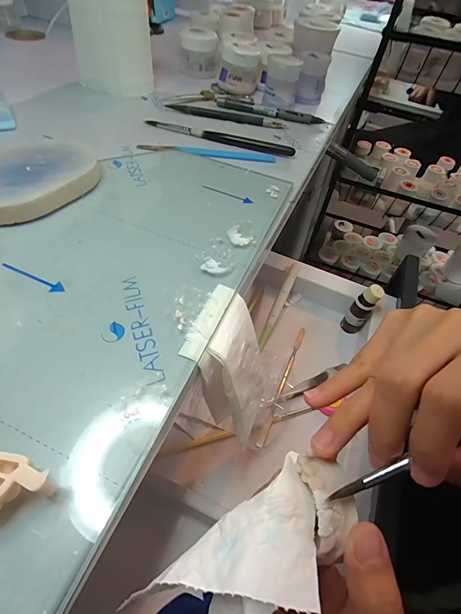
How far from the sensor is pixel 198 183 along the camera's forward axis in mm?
292

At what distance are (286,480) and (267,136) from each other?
363 mm

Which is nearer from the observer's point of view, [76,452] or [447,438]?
[447,438]

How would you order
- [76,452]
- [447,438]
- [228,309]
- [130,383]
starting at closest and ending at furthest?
[447,438]
[76,452]
[130,383]
[228,309]

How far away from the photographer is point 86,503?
140 mm

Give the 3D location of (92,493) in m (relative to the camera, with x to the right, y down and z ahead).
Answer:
(-0.058, 0.078, 0.142)

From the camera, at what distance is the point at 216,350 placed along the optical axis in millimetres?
191

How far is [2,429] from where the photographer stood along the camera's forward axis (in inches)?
6.12

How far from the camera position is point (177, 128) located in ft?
1.16

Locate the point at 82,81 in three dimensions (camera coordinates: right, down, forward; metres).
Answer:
(-0.187, -0.287, 0.416)

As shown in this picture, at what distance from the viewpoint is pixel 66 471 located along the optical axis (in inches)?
5.78

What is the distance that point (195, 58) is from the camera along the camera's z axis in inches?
17.94

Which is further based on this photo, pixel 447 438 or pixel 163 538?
pixel 163 538

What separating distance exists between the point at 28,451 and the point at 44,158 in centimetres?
23.2

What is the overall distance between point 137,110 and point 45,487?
402 millimetres

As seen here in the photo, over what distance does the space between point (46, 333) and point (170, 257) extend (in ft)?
0.30

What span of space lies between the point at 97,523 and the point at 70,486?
0.063 feet

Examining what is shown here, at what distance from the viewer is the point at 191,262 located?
22.8 centimetres

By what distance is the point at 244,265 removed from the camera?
0.23m

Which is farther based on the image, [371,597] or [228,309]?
[228,309]

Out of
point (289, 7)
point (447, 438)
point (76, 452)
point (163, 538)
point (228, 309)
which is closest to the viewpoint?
point (447, 438)

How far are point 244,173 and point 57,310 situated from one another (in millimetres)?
205

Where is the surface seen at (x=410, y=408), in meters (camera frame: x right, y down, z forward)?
(0.075, 0.042, 0.136)
